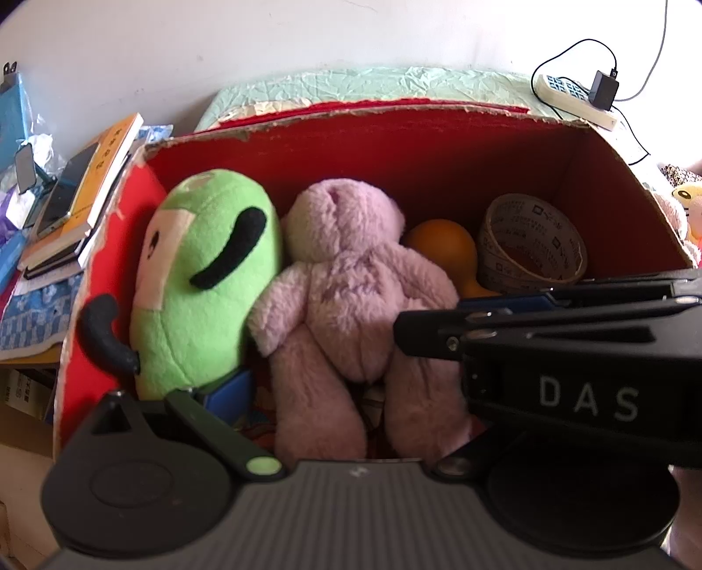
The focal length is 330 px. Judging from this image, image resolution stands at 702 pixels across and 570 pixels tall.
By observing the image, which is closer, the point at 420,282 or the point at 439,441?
the point at 439,441

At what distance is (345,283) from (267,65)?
0.52 meters

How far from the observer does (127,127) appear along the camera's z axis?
0.35m

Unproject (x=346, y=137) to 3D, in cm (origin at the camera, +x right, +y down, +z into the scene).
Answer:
(-0.8, -8.5, 16.6)

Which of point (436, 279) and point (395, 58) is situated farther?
point (395, 58)

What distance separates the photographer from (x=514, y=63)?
0.48 metres

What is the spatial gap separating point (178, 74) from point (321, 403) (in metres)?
0.61

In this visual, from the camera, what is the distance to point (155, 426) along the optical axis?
0.248 feet

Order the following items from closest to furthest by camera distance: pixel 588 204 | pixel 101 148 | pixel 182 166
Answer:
pixel 182 166 → pixel 588 204 → pixel 101 148

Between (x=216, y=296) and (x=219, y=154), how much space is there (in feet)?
0.29

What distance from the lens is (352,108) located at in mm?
153

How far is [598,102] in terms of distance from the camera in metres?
0.38

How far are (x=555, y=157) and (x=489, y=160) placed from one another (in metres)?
0.06

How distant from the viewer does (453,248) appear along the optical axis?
0.20m

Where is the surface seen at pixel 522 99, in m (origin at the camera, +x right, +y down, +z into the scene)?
(0.275, -0.329, 0.439)

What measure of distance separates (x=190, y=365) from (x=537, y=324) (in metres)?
0.12

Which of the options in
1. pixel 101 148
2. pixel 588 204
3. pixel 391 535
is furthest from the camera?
pixel 101 148

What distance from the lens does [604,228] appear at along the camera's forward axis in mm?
174

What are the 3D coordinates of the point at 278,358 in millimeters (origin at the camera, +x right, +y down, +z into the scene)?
(-35, 29, 134)

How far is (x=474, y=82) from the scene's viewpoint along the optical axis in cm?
45.9

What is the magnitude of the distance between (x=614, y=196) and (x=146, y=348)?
10.57 inches

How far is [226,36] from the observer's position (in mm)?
386
